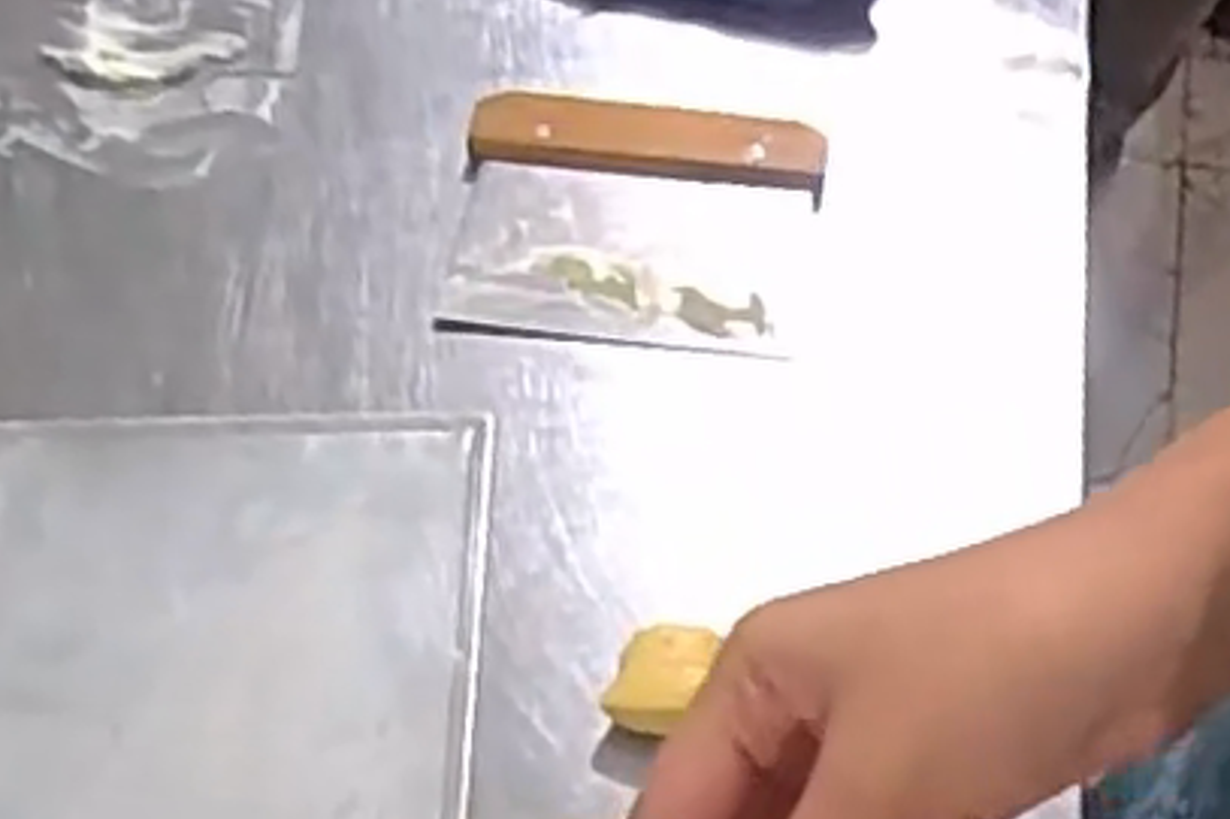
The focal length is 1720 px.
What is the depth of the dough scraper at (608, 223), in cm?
70.9
